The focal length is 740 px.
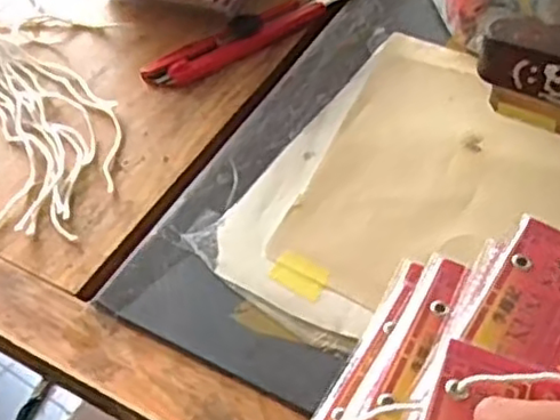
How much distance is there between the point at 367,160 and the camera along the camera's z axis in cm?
43.2

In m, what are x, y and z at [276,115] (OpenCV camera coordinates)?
(-0.003, -0.059, 0.467)

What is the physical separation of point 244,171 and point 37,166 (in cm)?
12.6

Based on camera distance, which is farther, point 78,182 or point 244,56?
point 244,56

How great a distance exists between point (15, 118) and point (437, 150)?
267 millimetres

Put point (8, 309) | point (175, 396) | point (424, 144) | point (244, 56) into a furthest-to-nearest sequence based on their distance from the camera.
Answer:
point (244, 56), point (424, 144), point (8, 309), point (175, 396)

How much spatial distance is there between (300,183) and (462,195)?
0.091m

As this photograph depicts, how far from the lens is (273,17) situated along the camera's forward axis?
1.756ft

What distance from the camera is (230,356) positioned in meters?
0.365

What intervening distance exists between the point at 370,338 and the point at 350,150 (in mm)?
127

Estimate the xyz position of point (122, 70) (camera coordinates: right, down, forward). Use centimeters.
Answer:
(-10.8, -9.6, 51.2)

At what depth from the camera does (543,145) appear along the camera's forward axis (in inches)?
16.86

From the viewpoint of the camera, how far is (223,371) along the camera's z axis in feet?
1.186

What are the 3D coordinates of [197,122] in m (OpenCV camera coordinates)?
(-0.053, -0.056, 0.474)

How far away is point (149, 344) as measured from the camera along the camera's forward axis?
14.67 inches

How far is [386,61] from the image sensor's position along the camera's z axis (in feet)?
1.599

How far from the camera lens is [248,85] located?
19.52 inches

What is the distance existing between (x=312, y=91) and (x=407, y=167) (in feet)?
0.298

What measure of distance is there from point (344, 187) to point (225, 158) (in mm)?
76

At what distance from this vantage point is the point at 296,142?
44.8 cm

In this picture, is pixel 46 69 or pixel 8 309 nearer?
pixel 8 309

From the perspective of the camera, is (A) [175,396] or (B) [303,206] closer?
(A) [175,396]

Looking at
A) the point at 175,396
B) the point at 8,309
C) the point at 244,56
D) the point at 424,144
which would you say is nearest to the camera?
the point at 175,396
